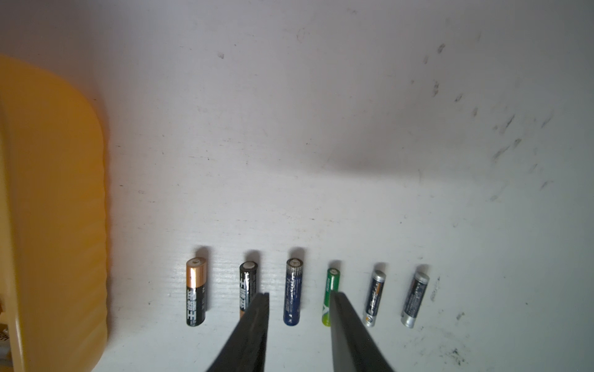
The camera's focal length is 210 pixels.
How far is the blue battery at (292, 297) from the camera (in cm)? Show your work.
Actual size ≈ 5.0 cm
Edge pixels: (291, 325), (295, 257)
Apparent size = sqrt((295 - 291)^2 + (325 - 257)^2) = 68 px
Distance from the camera = focal length * actual size / apparent size = 210 * 5.0 / 68 = 15.4 cm
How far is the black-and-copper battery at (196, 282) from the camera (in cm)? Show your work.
Actual size ≈ 5.0 cm
Edge pixels: (196, 257), (196, 325)
Apparent size = 325 - 257 = 68 px
Distance from the camera = focal length * actual size / apparent size = 210 * 5.0 / 68 = 15.4 cm
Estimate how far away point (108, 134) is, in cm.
14.8
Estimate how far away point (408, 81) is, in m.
0.145
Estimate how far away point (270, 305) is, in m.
0.173
